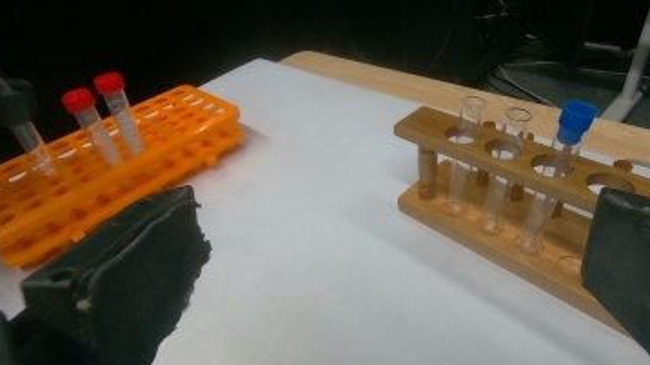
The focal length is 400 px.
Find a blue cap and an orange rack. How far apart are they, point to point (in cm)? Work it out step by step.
Blue cap: at (578, 111), depth ~ 20.3 cm
Orange rack: at (33, 211), depth ~ 31.7 cm
Gap in the image plane ~ 37.9 cm
Depth gap = 31.7 - 20.3 = 11.4 cm
Straight-line distance = sqrt(gap in the image plane**2 + depth gap**2) = sqrt(37.9**2 + 11.4**2) = 39.6 cm
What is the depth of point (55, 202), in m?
0.32
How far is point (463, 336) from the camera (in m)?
0.24
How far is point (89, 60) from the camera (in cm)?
91.6
